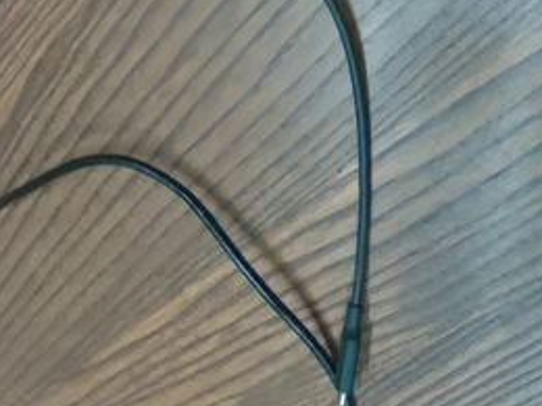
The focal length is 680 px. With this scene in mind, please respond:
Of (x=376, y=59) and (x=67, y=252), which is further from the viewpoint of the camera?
(x=67, y=252)

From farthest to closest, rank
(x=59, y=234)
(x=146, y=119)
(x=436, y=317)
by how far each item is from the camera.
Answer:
1. (x=59, y=234)
2. (x=146, y=119)
3. (x=436, y=317)

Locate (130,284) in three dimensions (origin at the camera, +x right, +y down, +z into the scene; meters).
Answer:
(-0.064, 0.037, 0.316)

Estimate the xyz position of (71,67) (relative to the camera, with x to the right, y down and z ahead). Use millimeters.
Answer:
(-85, -58, 289)

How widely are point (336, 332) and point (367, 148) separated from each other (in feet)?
0.260

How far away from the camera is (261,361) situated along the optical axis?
298 mm

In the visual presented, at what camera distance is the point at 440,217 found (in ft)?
0.792

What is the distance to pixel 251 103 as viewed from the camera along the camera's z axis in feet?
0.847

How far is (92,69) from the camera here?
285 millimetres

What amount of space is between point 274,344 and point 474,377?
8.3 centimetres

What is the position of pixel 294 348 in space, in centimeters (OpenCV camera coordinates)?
(1.0, 6.1, 28.8)

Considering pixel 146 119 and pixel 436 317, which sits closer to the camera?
pixel 436 317

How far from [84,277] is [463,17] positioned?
211mm

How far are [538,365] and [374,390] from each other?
0.218ft

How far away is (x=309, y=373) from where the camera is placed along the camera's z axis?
0.289 meters

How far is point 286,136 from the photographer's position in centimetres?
25.7

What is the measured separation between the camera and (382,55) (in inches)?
9.07

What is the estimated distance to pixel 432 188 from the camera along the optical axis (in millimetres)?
239

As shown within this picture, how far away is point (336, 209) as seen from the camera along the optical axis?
25.8 centimetres

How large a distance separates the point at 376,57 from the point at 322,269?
87mm

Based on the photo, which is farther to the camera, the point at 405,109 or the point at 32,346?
the point at 32,346

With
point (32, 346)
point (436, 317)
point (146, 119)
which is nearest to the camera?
point (436, 317)
